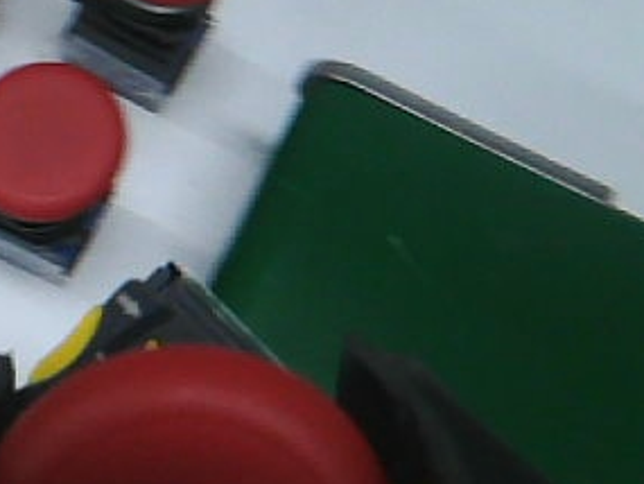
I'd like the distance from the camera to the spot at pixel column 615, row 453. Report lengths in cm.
That's 26.8 cm.

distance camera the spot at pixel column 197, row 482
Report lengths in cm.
The camera is 9.7 cm from the spot at pixel column 197, row 482.

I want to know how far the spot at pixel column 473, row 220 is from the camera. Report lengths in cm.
Approximately 27.1 cm.

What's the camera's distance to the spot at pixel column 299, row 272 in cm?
Roughly 25.6 cm.

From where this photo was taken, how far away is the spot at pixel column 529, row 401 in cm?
Maybe 26.5 cm.

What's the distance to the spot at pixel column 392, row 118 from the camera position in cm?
The camera is 27.1 cm from the spot at pixel column 392, row 118.

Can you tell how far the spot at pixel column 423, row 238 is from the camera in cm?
The spot at pixel column 423, row 238 sits about 26.7 cm away.

